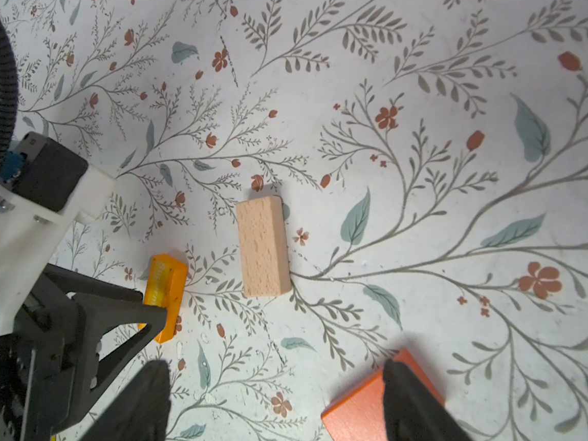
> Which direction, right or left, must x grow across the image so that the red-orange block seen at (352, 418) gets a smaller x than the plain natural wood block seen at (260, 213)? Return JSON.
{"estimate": "left"}
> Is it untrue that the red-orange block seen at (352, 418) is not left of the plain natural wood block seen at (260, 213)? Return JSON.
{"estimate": "no"}
